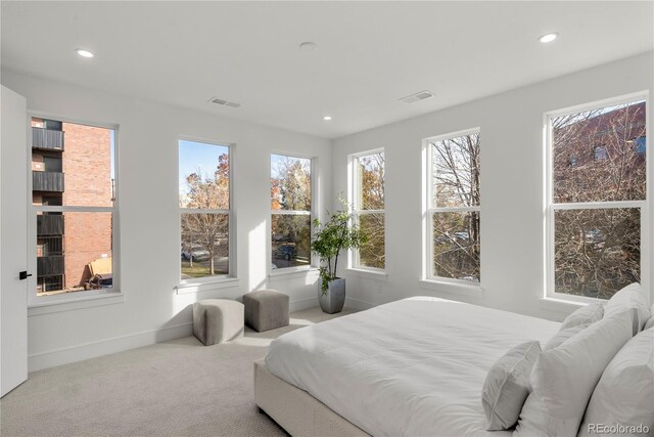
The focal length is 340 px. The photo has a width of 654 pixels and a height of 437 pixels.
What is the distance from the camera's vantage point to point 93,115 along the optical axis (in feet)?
11.2

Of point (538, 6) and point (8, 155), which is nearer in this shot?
point (538, 6)

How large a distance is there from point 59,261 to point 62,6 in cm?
236

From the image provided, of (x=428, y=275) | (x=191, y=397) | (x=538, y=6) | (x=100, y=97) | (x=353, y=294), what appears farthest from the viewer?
(x=353, y=294)

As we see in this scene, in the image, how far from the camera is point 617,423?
1.11 meters

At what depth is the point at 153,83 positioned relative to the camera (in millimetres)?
3268

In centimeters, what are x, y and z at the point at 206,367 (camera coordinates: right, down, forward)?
(-112, 139, 315)

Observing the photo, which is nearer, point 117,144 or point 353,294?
point 117,144

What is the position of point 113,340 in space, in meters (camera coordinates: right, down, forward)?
(-2.22, 1.27, 3.54)

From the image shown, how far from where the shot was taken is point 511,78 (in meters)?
3.19

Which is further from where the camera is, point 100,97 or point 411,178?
point 411,178

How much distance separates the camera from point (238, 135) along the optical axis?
14.8 ft

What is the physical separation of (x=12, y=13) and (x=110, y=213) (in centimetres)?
196

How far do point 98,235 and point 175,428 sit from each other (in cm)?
226

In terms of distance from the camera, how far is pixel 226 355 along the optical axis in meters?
3.43

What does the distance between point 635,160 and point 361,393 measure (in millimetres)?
3059

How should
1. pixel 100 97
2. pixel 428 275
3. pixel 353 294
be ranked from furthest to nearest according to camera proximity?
1. pixel 353 294
2. pixel 428 275
3. pixel 100 97

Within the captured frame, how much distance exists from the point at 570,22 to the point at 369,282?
3.73m

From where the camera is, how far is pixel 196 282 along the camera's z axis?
420 centimetres

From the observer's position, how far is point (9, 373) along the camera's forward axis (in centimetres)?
268

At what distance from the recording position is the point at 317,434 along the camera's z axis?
1.83 metres

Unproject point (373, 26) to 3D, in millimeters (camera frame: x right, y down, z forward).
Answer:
(314, -1299, 2295)

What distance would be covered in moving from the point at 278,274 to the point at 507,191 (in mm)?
3121
